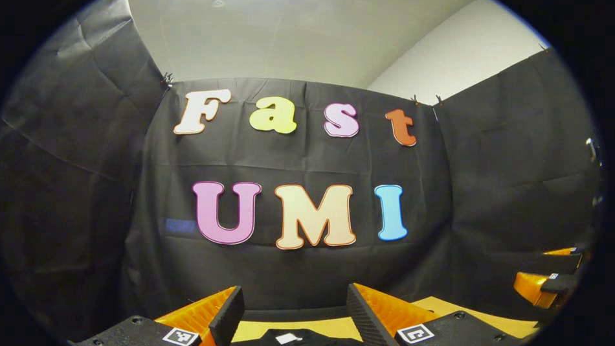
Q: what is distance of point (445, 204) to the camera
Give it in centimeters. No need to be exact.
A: about 96 centimeters
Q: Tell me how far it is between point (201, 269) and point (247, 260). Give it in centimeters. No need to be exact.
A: about 21 centimeters
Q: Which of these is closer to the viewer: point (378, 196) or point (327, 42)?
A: point (378, 196)
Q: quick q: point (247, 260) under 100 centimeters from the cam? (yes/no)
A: yes
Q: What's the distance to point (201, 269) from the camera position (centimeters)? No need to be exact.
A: about 67 centimeters
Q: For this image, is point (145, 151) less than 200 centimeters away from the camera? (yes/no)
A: yes
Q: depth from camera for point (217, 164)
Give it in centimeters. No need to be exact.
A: about 83 centimeters
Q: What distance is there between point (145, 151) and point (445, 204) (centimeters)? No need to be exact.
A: about 160 centimeters
